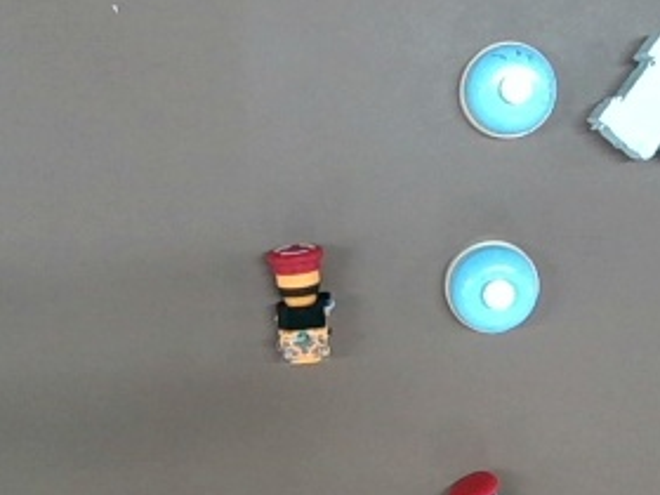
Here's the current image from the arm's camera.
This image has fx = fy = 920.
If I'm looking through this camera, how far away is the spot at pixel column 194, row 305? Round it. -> approximately 64 cm
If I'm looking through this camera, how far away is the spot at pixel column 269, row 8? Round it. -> approximately 62 cm
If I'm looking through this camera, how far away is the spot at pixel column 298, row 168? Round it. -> approximately 63 cm
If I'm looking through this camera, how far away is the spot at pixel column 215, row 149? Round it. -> approximately 63 cm
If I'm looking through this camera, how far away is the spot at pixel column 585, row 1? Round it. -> approximately 61 cm
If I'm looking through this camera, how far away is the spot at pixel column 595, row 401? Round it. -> approximately 64 cm
